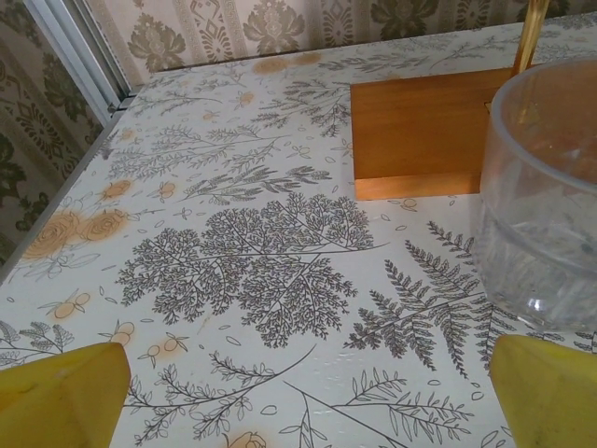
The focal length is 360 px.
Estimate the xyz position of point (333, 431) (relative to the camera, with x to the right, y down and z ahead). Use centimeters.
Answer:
(1.3, 8.5, 14.7)

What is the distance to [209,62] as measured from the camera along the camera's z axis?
0.43 metres

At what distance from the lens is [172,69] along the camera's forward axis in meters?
0.44

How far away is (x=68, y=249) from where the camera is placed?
247mm

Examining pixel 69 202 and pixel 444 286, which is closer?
pixel 444 286

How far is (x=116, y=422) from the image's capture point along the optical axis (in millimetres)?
90

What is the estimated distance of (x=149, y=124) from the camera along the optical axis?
13.67 inches

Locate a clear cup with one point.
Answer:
[546, 187]

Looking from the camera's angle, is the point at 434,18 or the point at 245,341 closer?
the point at 245,341

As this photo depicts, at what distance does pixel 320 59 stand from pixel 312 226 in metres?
0.24

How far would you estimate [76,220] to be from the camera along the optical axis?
0.875ft

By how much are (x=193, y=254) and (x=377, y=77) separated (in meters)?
0.24

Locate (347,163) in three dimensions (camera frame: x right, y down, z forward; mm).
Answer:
(33, -43, 260)

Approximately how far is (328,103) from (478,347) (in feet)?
0.77

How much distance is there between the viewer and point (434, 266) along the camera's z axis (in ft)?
0.63

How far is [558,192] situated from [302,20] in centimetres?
36.7

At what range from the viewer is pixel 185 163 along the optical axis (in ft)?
0.96
